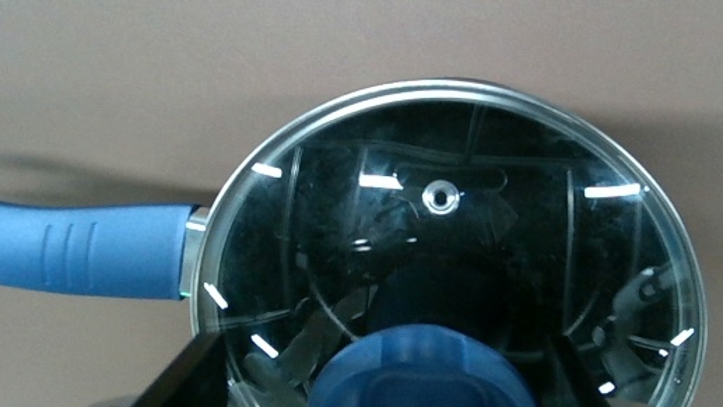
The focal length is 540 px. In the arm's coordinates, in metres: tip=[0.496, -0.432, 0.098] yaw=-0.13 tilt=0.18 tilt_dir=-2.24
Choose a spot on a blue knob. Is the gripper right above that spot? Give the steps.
Blue knob: pixel (425, 406)
Going straight down, the gripper lands at: (387, 345)
Offset right in the picture ≈ 0.014 m
Offset up in the picture ≈ -0.001 m
Picture right, in the arm's axes = (cos(yaw), sin(yaw)) = (cos(-0.13), sin(-0.13)) = (0.992, -0.130)
Picture up, in the arm's axes = (-sin(yaw), cos(yaw)) = (0.130, 0.992)
Move = offset right × picture right + offset up × picture up = 0.014 × (0.992, -0.130) + (-0.001) × (0.130, 0.992) = (0.014, -0.003) m
New position = tip + move = (0.496, -0.432) + (0.014, -0.003) = (0.510, -0.435) m
Length of the move = √(0.014² + (-0.003)²) = 0.014 m
Lined up (within 0.02 m)? 0.014 < 0.02, so yes
